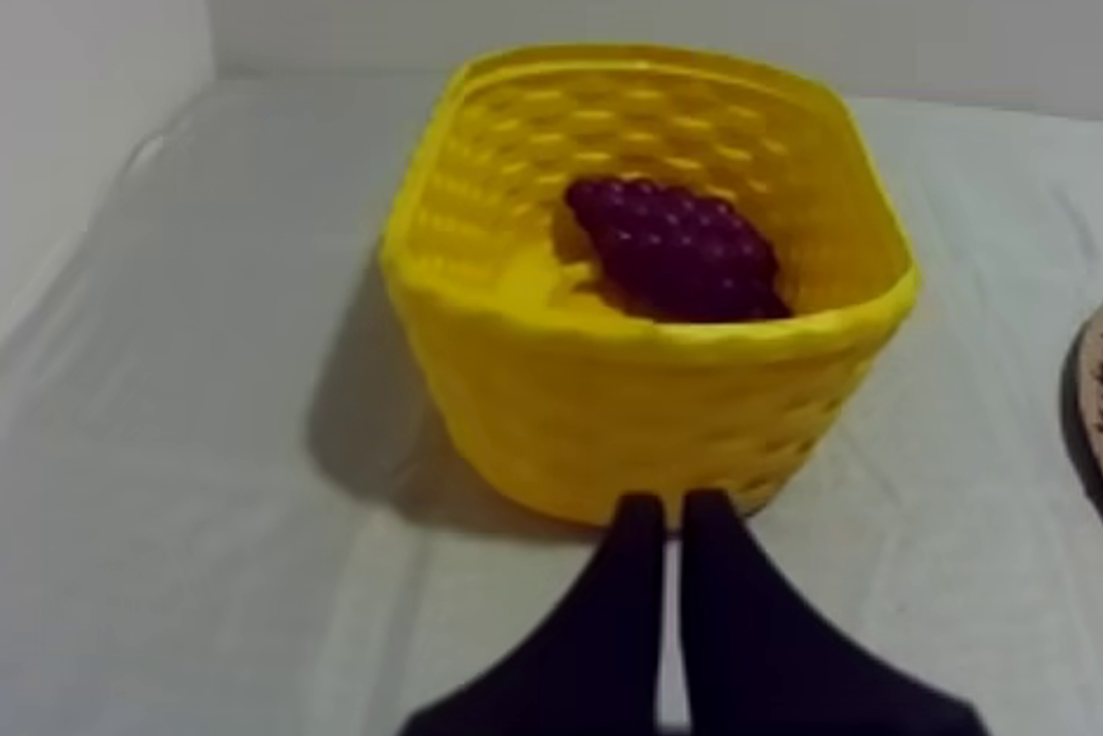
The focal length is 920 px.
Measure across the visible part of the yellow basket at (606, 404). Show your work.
Real size ≈ 18.1 cm
Edge pixels: (394, 301), (910, 253)
Size in the image = √((910 − 394)² + (301 − 253)²) = 518 px
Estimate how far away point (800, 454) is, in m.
0.335
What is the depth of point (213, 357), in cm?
41.9
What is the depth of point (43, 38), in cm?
43.5
